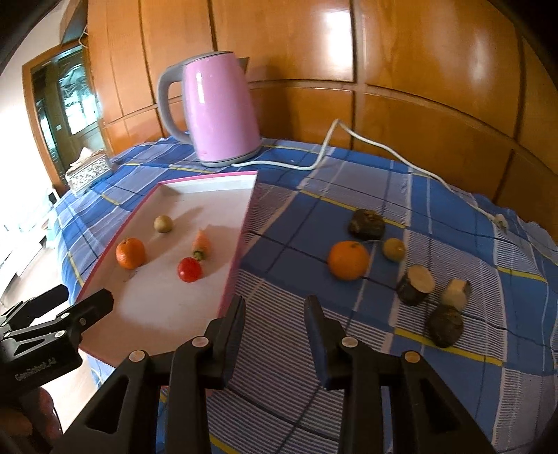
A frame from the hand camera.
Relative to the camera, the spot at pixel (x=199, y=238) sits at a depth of 23.3 centimetres.
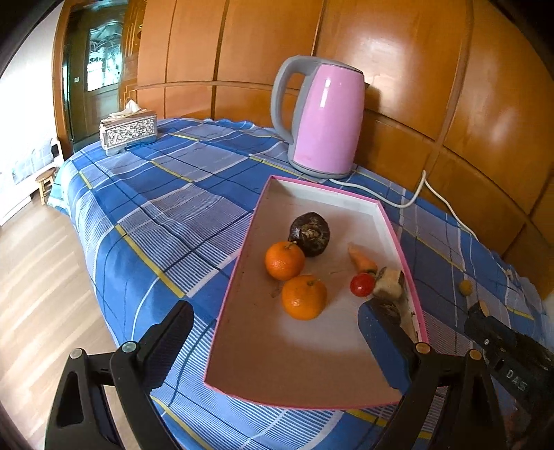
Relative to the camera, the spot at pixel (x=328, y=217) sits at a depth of 31.1 centimetres.
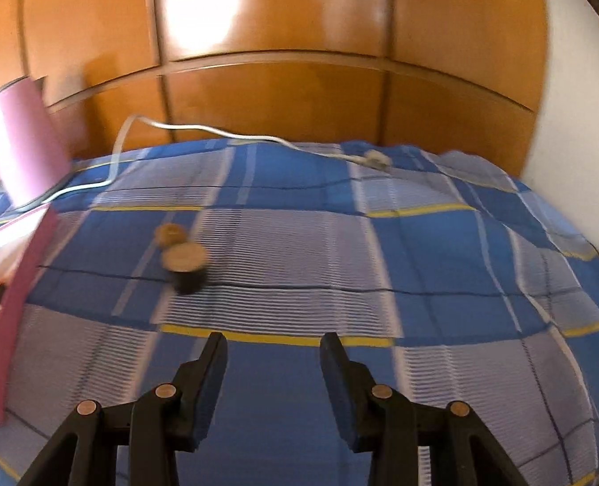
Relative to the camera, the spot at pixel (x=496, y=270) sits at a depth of 23.2 centimetres.
